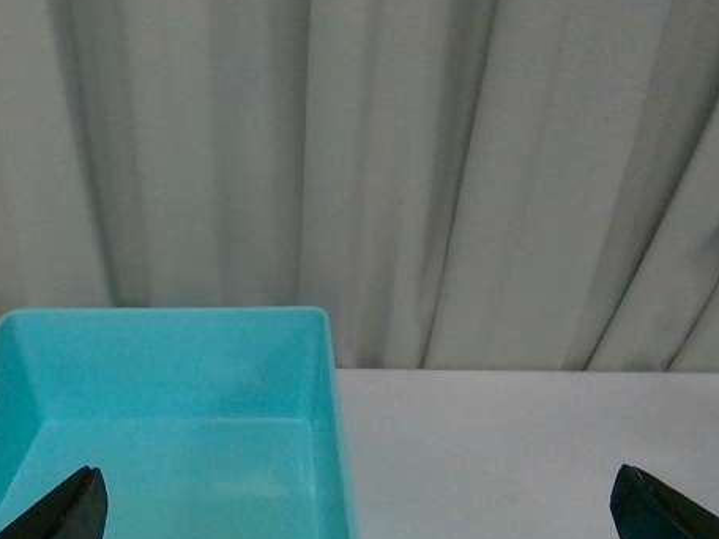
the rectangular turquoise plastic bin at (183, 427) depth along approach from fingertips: 32.8 centimetres
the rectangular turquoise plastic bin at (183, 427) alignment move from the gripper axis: left: 9.6 centimetres; down: 24.7 centimetres
